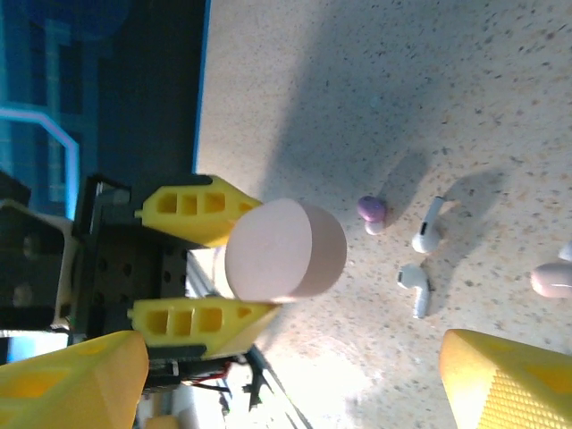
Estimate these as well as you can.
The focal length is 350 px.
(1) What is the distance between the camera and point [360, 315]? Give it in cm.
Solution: Around 26.0 centimeters
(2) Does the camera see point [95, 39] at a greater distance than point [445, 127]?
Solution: Yes
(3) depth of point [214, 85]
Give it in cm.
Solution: Around 57.0 centimeters
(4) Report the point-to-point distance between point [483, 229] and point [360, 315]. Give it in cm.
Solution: Around 11.5 centimeters
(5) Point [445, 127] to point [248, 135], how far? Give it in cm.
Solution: Around 28.9 centimeters
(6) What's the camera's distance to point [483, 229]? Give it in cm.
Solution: Around 17.9 centimeters
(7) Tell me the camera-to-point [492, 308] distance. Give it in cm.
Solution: Around 17.4 centimeters
